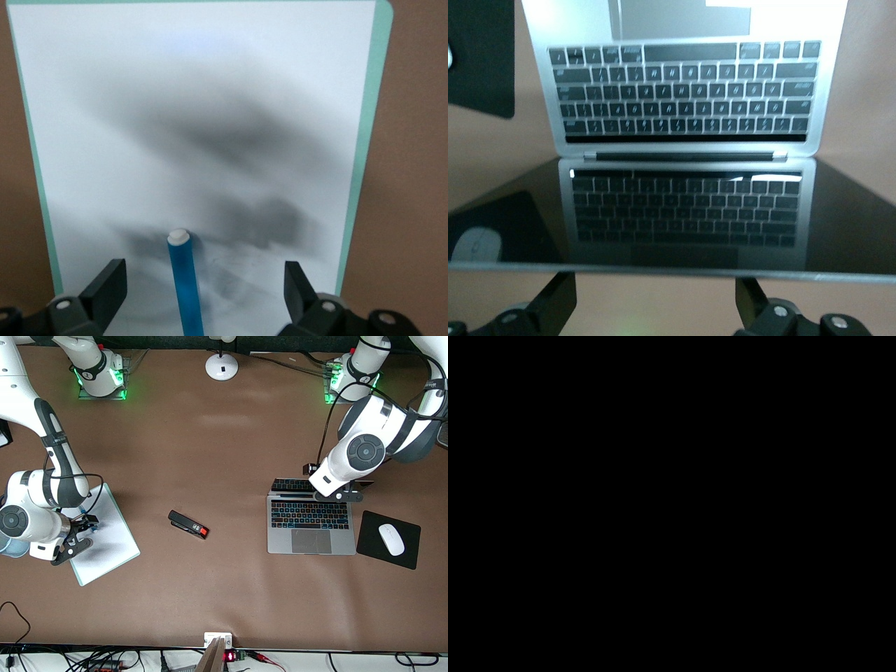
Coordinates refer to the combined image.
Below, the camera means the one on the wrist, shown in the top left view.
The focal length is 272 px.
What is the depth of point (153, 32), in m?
0.16
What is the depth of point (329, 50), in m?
0.16
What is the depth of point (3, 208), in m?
0.20
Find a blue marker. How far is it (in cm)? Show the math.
Position in the image: (184, 280)
Endpoints: (175, 284), (196, 282)
Span in the image = sqrt((196 - 175)^2 + (284 - 282)^2) = 21 px
Real span ≈ 1.5 cm
Distance from the camera = focal length * real span / span in the image = 272 * 1.5 / 21 = 19.4 cm
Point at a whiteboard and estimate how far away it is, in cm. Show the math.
Position in the image: (210, 140)
Endpoints: (35, 168), (363, 168)
Span in the image = 363 - 35 = 328 px
Real span ≈ 22.3 cm
Distance from the camera = focal length * real span / span in the image = 272 * 22.3 / 328 = 18.5 cm
